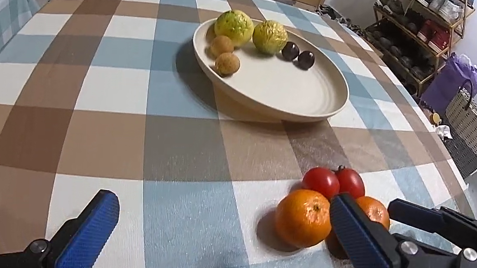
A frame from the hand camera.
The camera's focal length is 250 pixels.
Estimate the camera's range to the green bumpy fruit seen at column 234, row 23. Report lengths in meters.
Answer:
0.329 m.
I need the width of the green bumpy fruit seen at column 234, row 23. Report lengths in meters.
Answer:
0.053 m.
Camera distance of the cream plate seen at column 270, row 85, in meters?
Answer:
0.322 m.
